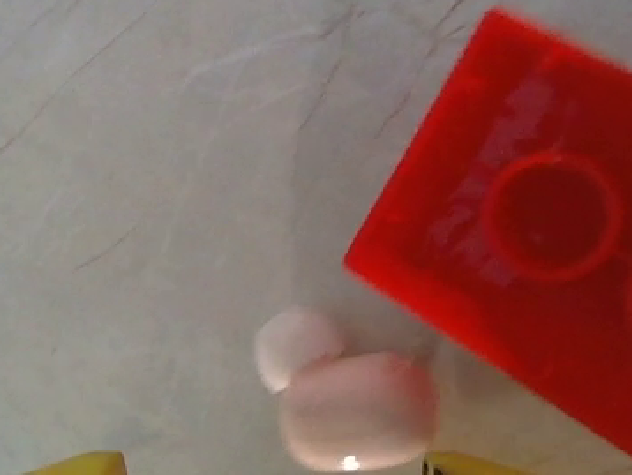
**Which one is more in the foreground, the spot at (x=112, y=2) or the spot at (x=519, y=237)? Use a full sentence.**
Of the spot at (x=112, y=2) and the spot at (x=519, y=237), nearest the camera position is the spot at (x=519, y=237).

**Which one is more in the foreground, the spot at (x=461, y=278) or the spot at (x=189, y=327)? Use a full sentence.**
Of the spot at (x=461, y=278) and the spot at (x=189, y=327), nearest the camera position is the spot at (x=461, y=278).

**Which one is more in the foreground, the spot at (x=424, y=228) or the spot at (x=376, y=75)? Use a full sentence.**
Of the spot at (x=424, y=228) and the spot at (x=376, y=75), nearest the camera position is the spot at (x=424, y=228).

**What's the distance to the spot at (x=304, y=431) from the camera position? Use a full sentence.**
The distance between the camera and the spot at (x=304, y=431) comes out to 98 mm.

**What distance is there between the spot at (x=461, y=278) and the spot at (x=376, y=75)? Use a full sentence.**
The segment joining the spot at (x=461, y=278) and the spot at (x=376, y=75) has a length of 38 mm.

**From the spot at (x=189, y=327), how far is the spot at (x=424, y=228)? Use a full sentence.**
The distance separating the spot at (x=189, y=327) and the spot at (x=424, y=228) is roughly 52 mm.

